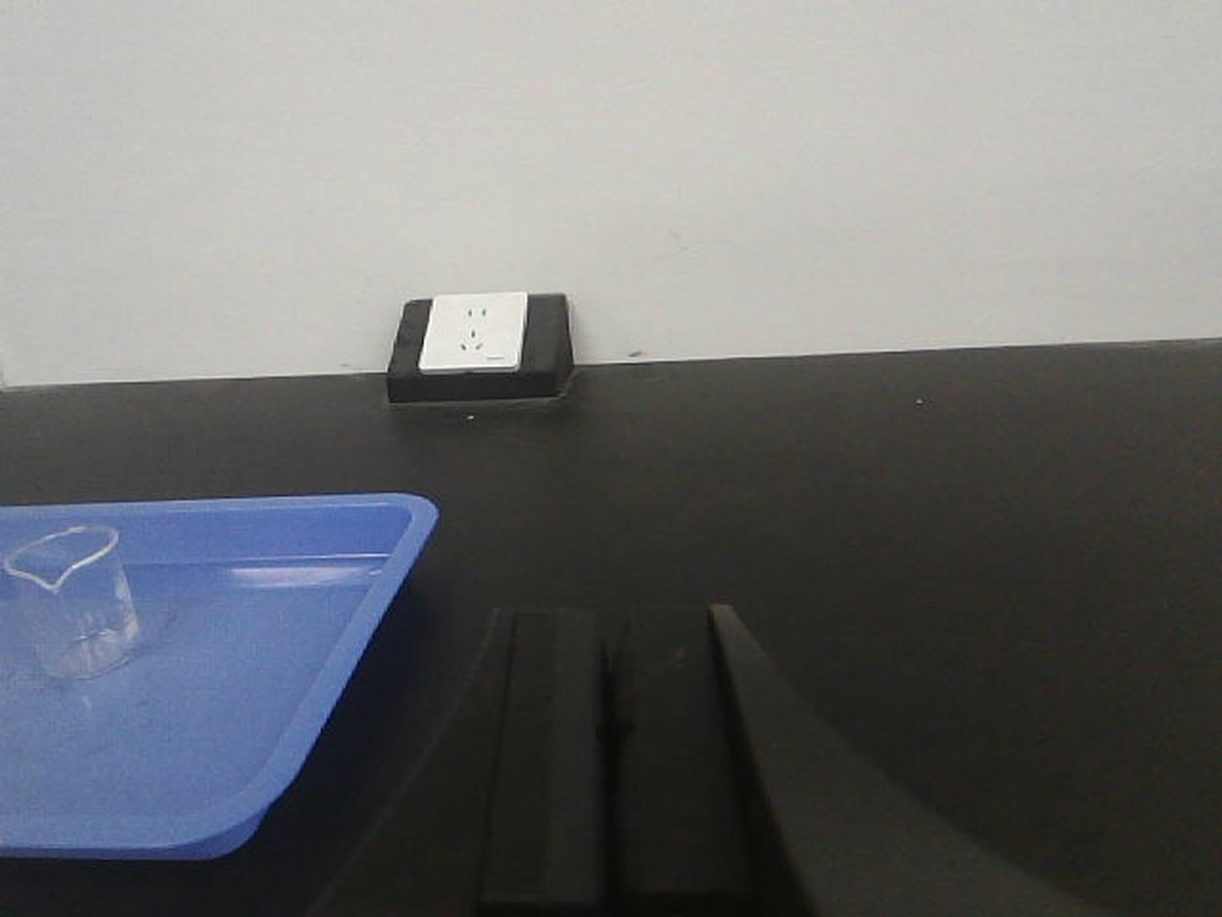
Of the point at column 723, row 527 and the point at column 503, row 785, the point at column 723, row 527 is lower.
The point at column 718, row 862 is 19.4 centimeters above the tabletop.
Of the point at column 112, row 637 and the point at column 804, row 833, the point at column 112, row 637 is lower.
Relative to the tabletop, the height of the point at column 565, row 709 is 19.8 centimeters.
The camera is 25.7 centimeters above the tabletop.
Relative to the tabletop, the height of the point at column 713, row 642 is 19.4 centimeters.
